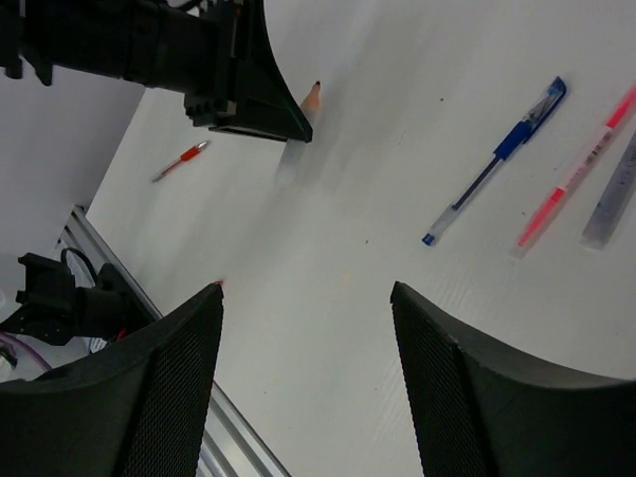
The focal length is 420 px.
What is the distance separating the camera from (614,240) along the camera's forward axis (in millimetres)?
255

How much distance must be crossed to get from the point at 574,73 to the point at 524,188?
89 millimetres

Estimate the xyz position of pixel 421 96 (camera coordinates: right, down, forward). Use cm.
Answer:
(9.1, -12.5, 36.4)

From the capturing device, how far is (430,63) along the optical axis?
1.205 feet

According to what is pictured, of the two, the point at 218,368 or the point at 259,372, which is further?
the point at 218,368

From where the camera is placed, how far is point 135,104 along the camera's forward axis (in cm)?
75.4

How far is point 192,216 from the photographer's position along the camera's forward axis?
0.529m

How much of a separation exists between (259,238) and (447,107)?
0.738 feet

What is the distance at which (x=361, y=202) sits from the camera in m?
0.376

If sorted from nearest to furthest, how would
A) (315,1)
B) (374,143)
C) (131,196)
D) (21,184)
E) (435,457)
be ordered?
(435,457) → (374,143) → (315,1) → (131,196) → (21,184)

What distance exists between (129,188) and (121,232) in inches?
2.80

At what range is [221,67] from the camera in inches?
11.73

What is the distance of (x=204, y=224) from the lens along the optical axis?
0.508m

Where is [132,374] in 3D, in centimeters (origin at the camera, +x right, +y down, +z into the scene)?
(-3.4, 2.5, 7.6)

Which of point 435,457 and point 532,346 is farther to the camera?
point 532,346

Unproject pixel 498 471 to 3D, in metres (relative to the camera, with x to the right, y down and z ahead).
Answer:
(0.030, 0.039, 0.069)

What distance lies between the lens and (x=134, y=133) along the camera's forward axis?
2.246ft

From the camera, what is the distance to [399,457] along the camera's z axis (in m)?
0.300

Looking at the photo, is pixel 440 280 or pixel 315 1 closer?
pixel 440 280

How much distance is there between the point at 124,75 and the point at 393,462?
33.7 centimetres

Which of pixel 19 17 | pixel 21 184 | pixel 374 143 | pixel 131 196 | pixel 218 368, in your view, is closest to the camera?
pixel 19 17

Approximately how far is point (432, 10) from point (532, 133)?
0.166 m

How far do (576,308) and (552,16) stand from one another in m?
0.219
